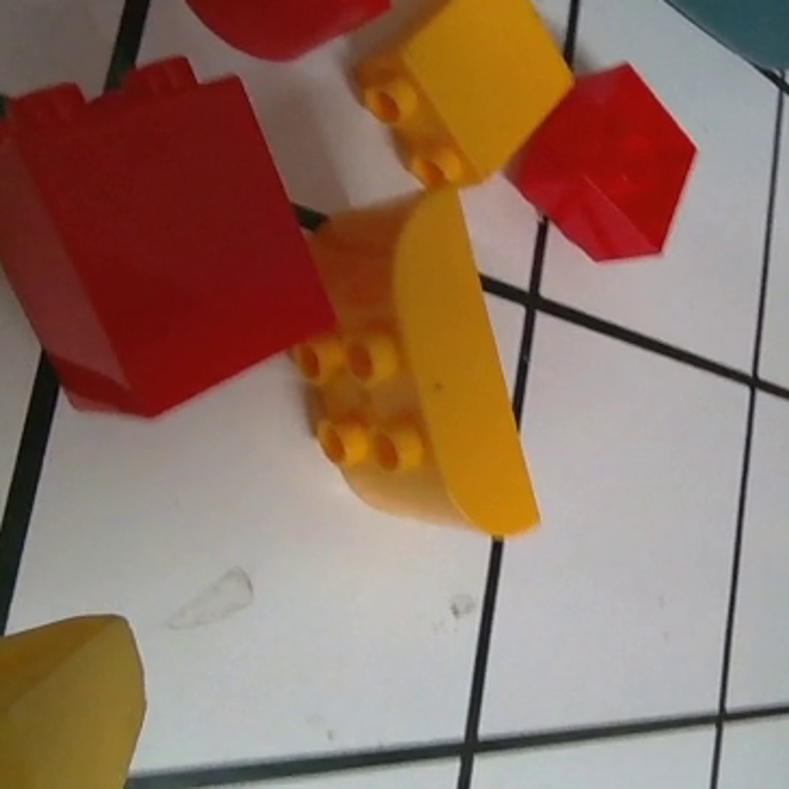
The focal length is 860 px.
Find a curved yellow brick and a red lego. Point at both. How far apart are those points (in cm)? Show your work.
Curved yellow brick: pixel (418, 381), depth: about 13.9 cm
Red lego: pixel (132, 208), depth: about 10.8 cm
Difference in the image plane: about 4.1 cm
Depth difference = 13.9 - 10.8 = 3.1 cm
Total distance = sqrt(difference in the image plane^2 + depth difference^2) = sqrt(4.1^2 + 3.1^2) = 5.1 cm
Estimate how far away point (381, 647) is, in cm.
17.0
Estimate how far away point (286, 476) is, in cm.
15.6
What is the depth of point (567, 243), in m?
0.209
